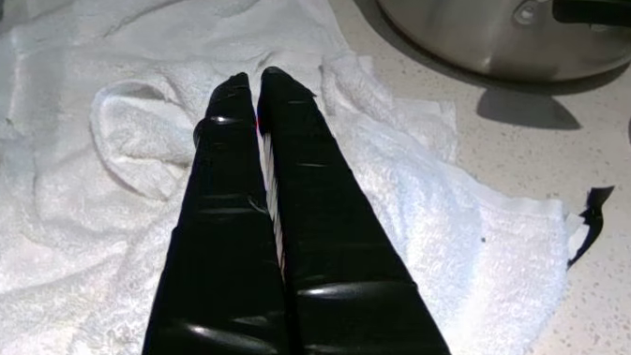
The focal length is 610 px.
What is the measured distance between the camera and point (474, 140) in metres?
0.449

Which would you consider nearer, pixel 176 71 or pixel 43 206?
pixel 43 206

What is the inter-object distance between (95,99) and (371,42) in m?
0.237

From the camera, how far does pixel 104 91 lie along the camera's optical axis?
0.390 meters

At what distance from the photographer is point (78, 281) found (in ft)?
1.010

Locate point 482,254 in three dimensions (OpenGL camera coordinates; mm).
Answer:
(93, -43, -373)

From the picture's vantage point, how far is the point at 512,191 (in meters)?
0.425

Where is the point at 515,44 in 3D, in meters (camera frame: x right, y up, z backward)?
(0.140, 0.096, -0.452)

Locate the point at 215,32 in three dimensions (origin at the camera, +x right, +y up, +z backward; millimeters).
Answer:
(-81, 117, -475)

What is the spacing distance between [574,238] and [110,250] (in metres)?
0.283

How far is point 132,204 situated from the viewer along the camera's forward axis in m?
0.347

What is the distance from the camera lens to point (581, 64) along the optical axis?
46.5 cm

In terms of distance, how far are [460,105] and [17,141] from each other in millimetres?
317

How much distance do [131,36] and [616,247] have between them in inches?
14.20

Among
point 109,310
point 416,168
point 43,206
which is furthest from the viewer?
point 416,168

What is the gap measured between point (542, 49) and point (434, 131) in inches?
3.88

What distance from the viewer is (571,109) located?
1.608 ft

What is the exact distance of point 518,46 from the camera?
0.453 m

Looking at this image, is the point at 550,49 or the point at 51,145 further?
the point at 550,49

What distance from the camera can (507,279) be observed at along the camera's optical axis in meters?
0.366

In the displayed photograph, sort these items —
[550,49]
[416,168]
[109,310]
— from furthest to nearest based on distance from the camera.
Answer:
[550,49]
[416,168]
[109,310]

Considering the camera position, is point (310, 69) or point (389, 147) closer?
point (389, 147)

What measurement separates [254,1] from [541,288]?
12.15 inches
